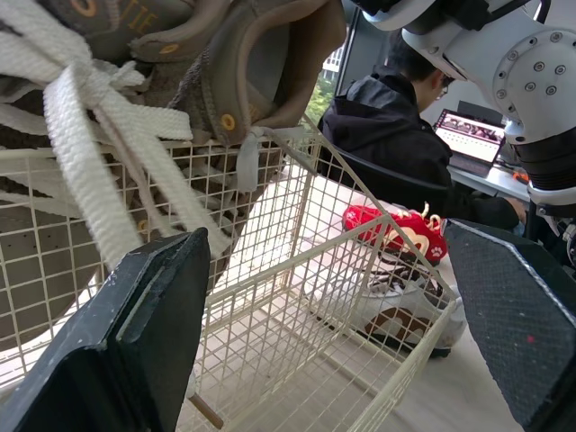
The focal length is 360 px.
What distance separates pixel (436, 87) from the camera?
[A] 95.8 centimetres
[B] 181.5 centimetres
Answer:
A
What distance separates pixel (312, 71) from the camera?
[A] 12.3 centimetres
[B] 22.0 centimetres
Answer:
B
What distance separates pixel (95, 178) from the camera?
[A] 21.9 centimetres
[B] 10.9 centimetres
Answer:
B
What distance separates pixel (296, 305) from the camera?
[A] 37.1 centimetres
[B] 66.7 centimetres
Answer:
A
What distance separates pixel (451, 364) from the camera?
[A] 18.0 centimetres
[B] 65.9 centimetres
[C] 34.5 centimetres
Answer:
C
What distance separates pixel (134, 148) from the camera?
[A] 4.5 centimetres
[B] 13.5 centimetres
[C] 7.8 centimetres
[D] 23.3 centimetres
Answer:
B
What's the camera's distance to pixel (83, 173)?
[A] 3.5 centimetres
[B] 10.8 centimetres
[C] 5.1 centimetres
[D] 7.4 centimetres
Answer:
B
